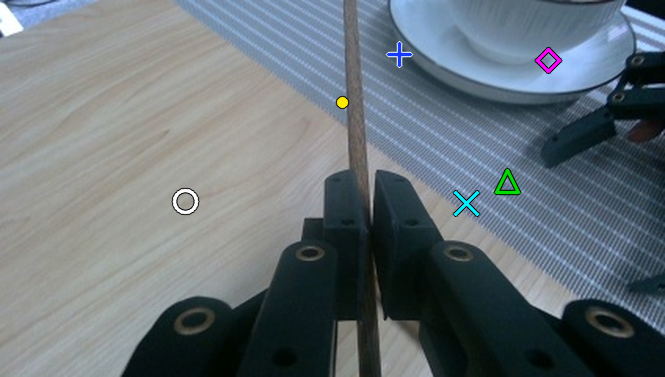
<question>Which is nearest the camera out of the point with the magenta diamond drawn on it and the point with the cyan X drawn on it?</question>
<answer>The point with the cyan X drawn on it.</answer>
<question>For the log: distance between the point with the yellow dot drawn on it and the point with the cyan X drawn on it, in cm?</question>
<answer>About 11.0 cm.</answer>
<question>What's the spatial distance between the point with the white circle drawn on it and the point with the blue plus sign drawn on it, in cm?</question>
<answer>About 19.7 cm.</answer>
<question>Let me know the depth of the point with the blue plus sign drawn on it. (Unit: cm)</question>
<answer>About 27.4 cm.</answer>
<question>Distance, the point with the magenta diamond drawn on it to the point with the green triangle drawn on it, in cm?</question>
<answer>About 12.0 cm.</answer>
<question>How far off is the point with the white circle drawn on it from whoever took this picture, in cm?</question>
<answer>About 20.1 cm.</answer>
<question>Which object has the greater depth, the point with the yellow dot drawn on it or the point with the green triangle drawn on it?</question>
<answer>The point with the yellow dot drawn on it.</answer>
